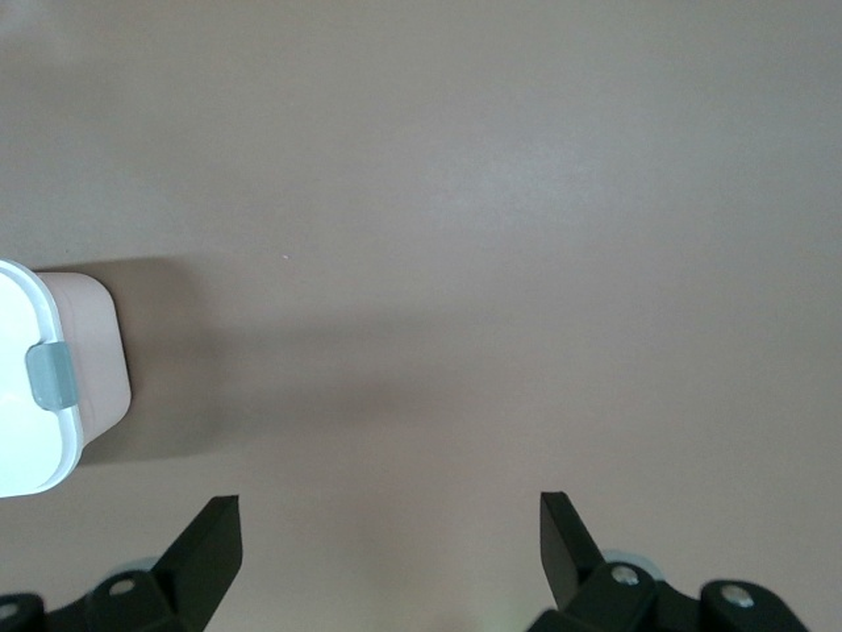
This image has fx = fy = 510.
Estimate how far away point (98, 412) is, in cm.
54.9
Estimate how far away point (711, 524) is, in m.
0.638
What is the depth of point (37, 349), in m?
0.468
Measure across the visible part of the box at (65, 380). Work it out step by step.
True size: about 21.7 cm
Endpoints: (65, 273), (65, 478)
Apparent size = 478 - 273 = 205 px
